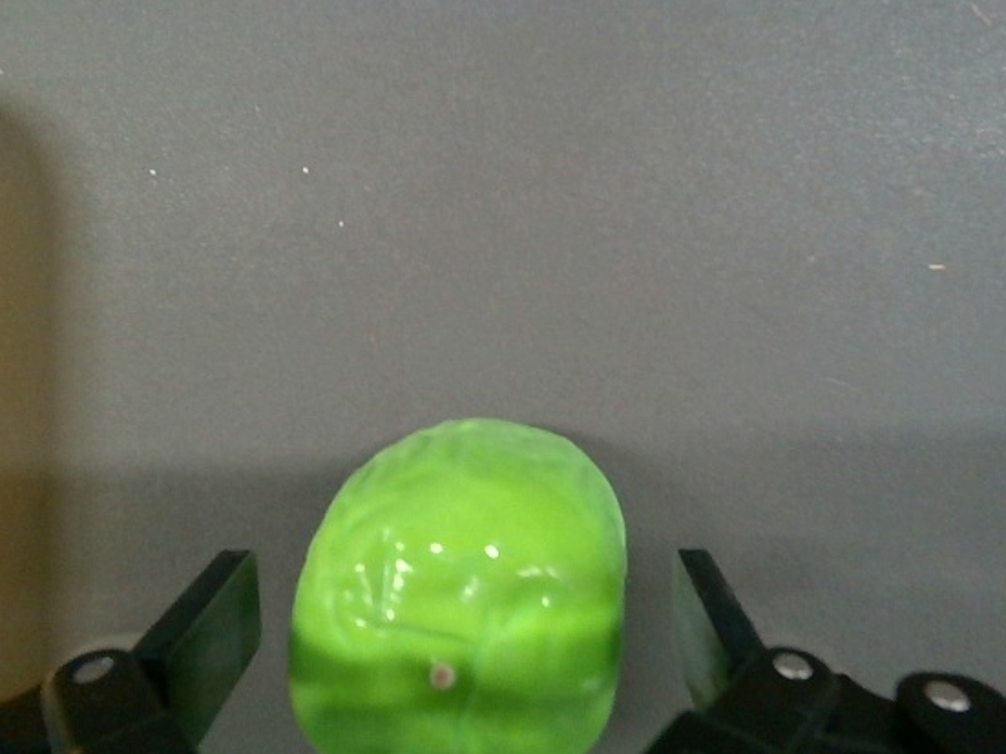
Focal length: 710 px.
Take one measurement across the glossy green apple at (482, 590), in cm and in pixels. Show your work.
Real size ≈ 6.1 cm
Edges: (298, 590), (623, 590)
Size in pixels = 623 - 298 = 325 px
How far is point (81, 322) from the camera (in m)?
0.195
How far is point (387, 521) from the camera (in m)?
0.127
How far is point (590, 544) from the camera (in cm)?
12.9
